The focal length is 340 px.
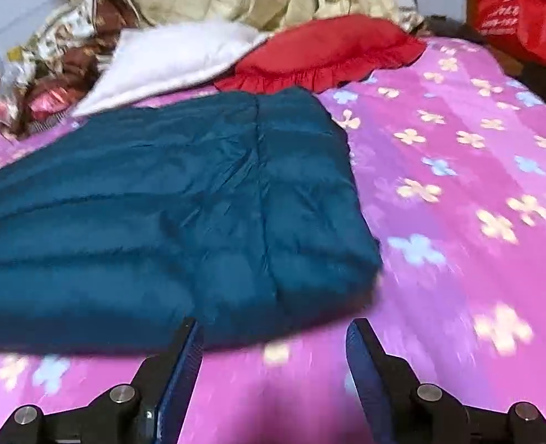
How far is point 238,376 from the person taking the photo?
0.203 metres

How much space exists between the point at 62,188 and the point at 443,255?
31.8 centimetres

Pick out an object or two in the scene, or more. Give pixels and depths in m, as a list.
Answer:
- red bag (515,13): 0.686 m
- bedspread (515,235): 0.248 m
- white pillow (177,60): 0.618 m
- red frilled cushion (332,54): 0.537 m

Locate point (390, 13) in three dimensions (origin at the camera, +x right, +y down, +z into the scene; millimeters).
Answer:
(297, -535, 718)

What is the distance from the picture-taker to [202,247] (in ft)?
0.673

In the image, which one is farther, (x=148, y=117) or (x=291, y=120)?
(x=148, y=117)

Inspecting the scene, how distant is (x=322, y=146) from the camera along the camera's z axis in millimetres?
230

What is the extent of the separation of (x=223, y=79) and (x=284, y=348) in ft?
1.744

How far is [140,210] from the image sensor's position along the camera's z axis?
227mm

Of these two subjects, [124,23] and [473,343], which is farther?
[124,23]

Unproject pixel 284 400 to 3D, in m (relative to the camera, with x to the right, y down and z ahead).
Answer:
(0.007, 0.107, 0.187)

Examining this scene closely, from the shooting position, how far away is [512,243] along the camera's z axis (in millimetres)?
243

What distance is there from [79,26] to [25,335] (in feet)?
3.158

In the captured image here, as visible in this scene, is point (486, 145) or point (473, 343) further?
point (486, 145)

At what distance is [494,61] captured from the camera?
55.0 centimetres

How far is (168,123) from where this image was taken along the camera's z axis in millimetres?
301

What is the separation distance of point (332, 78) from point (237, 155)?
35.3 centimetres

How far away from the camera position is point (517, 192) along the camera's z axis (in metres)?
0.288
